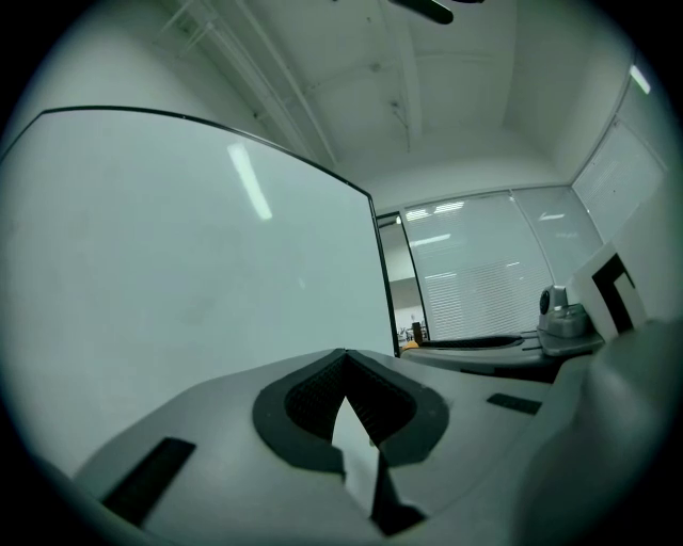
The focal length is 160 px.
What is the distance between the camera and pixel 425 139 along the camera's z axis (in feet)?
5.585

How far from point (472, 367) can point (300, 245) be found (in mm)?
274

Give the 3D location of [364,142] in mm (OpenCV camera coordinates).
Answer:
(292, -1795, 1890)

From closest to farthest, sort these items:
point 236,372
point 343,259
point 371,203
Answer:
point 236,372 < point 343,259 < point 371,203

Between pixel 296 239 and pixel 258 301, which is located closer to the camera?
pixel 258 301

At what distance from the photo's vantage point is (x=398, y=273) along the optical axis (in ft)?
6.863

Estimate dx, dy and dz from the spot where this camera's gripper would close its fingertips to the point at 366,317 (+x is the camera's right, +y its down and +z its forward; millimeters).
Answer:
(40, 43, 215)

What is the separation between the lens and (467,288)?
1.155 meters

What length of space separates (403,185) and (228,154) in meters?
1.861

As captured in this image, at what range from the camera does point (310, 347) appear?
9.12 inches

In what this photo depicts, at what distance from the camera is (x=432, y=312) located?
3.922ft

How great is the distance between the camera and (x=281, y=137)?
1.619 meters

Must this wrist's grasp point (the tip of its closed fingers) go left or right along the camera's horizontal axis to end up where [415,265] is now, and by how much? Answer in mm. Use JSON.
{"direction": "right", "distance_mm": 627}

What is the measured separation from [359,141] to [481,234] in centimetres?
192.6

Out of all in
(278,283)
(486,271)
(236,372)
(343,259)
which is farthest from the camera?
(486,271)

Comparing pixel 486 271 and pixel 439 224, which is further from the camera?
pixel 439 224

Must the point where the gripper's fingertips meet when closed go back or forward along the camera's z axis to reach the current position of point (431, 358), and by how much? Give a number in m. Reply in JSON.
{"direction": "back", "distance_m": 0.018}

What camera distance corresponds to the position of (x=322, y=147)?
6.025 ft

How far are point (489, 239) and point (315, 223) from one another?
5.381ft

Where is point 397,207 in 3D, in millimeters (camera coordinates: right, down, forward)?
(547, -643, 1526)

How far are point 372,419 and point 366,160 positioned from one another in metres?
2.485

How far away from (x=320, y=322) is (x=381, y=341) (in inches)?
6.17

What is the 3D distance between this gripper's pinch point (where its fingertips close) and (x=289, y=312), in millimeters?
150

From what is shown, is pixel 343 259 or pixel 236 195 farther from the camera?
pixel 343 259

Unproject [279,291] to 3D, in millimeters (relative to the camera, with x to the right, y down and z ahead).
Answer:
(-96, 31, 230)

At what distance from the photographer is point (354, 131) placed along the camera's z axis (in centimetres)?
174.9

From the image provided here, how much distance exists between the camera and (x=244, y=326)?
18.5cm
